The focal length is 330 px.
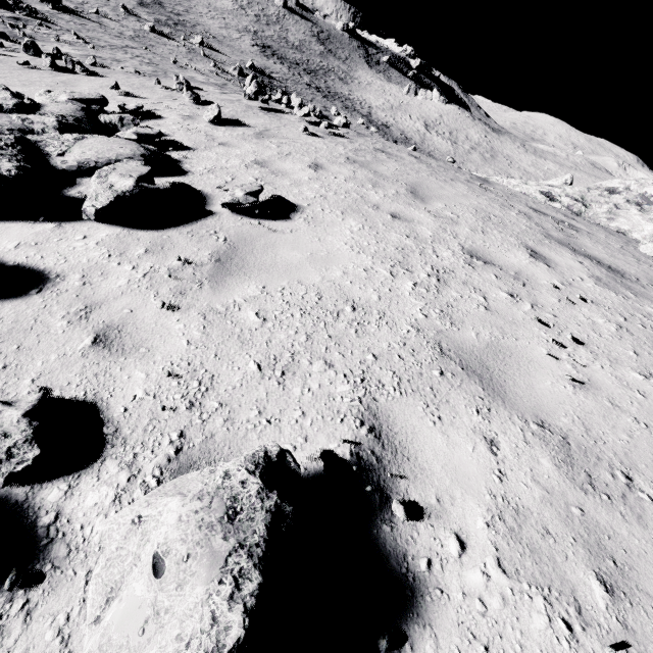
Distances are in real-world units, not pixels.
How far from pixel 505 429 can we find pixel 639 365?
181cm

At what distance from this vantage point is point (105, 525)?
136 cm

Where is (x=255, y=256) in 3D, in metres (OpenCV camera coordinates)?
(-0.77, -0.76, 3.56)

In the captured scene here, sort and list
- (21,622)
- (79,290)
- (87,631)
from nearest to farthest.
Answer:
(87,631) < (21,622) < (79,290)

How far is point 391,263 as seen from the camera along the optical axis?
385cm

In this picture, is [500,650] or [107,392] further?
[107,392]

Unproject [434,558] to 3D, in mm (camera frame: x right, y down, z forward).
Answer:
(528, 1139, 1603)

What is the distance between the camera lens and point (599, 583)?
1.61 meters

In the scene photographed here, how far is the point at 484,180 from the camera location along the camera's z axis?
884 cm

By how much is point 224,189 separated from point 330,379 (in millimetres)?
3831

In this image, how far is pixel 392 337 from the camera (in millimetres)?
2836

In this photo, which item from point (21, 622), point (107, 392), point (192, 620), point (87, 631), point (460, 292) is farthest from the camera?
point (460, 292)

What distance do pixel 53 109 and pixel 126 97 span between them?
12.8 ft

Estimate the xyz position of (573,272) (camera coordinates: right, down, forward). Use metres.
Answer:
(3.35, -0.73, 4.42)

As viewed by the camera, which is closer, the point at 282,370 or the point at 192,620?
the point at 192,620

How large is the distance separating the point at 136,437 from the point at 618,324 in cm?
459

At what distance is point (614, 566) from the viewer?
168 centimetres

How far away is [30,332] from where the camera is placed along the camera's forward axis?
95.0 inches

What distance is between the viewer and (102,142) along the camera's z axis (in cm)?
487

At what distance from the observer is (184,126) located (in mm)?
7473

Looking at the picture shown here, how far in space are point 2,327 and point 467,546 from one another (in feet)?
11.2

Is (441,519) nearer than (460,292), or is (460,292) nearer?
(441,519)

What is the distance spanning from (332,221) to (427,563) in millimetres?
3953
